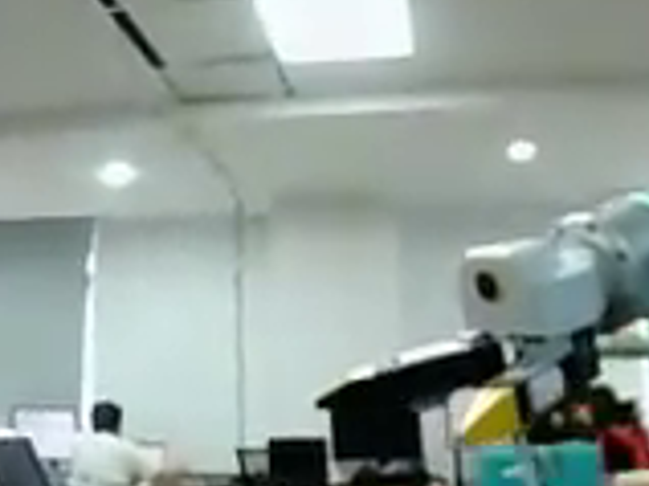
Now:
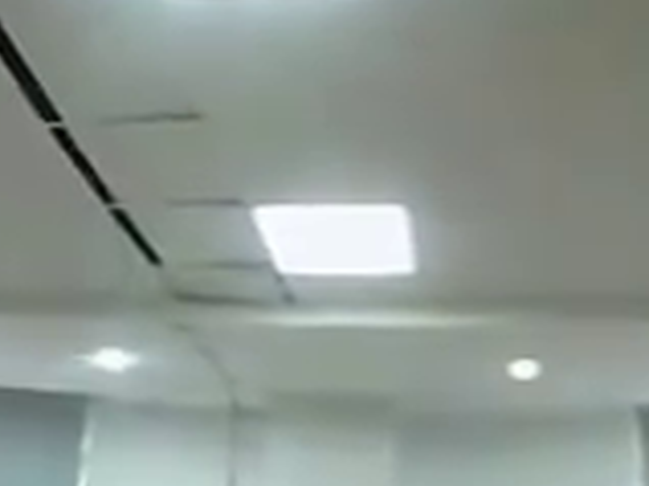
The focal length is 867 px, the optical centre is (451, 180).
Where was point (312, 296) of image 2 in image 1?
[313, 85]
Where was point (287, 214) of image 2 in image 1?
[289, 0]
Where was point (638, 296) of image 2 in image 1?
[634, 71]
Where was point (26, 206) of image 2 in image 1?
[27, 20]
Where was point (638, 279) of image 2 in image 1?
[634, 54]
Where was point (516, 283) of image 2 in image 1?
[514, 61]
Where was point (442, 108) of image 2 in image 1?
out of view
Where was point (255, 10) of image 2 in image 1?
out of view
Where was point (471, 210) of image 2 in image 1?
out of view
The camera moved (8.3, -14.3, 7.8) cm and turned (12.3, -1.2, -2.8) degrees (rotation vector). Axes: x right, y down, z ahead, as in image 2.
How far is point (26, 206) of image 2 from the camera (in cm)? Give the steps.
Match in image 1: (27, 20)
Lens distortion: too large to triangulate
Depth ≈ 322.3 cm
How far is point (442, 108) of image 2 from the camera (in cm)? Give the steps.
Match in image 1: out of view, so can't triangulate
Depth ≈ 270.0 cm
